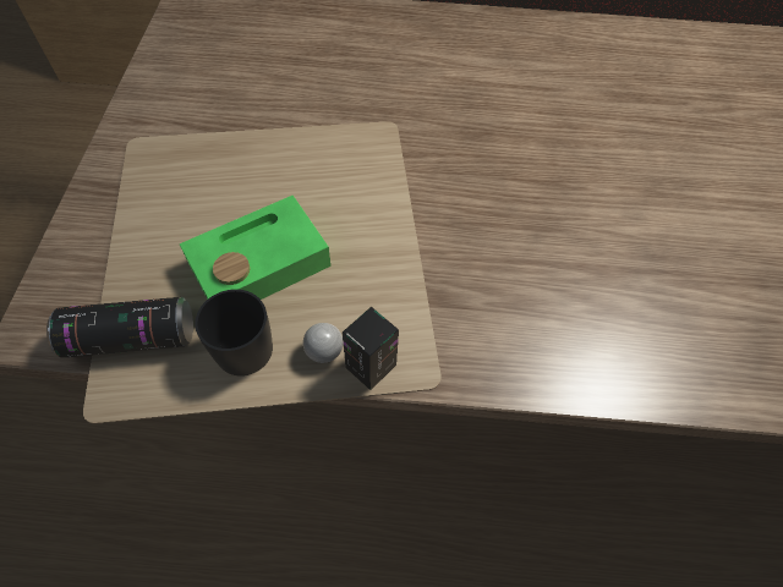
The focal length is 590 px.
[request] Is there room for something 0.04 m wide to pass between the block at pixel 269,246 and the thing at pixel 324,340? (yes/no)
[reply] Yes
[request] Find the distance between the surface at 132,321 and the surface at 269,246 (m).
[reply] 0.16 m
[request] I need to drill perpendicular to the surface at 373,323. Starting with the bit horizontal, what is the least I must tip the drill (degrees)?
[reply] 90 degrees
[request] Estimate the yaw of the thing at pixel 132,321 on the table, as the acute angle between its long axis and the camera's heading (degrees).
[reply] 81 degrees
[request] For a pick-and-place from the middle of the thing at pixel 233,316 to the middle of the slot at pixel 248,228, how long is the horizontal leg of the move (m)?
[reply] 0.14 m
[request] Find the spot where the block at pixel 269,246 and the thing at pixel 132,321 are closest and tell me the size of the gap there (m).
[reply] 0.02 m
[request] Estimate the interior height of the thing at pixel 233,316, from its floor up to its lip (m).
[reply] 0.07 m
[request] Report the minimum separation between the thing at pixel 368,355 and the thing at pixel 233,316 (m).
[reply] 0.08 m
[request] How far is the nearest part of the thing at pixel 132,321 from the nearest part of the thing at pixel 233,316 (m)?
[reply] 0.02 m
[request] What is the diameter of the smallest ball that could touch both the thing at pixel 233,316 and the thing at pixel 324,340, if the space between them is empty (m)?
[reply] 0.03 m
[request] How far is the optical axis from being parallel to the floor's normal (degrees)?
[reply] 32 degrees
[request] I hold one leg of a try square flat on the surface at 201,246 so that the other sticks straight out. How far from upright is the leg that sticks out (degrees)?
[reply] 0 degrees
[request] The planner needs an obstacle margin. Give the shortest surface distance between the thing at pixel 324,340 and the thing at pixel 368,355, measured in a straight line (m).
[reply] 0.01 m
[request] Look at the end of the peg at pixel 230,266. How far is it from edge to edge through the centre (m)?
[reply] 0.04 m
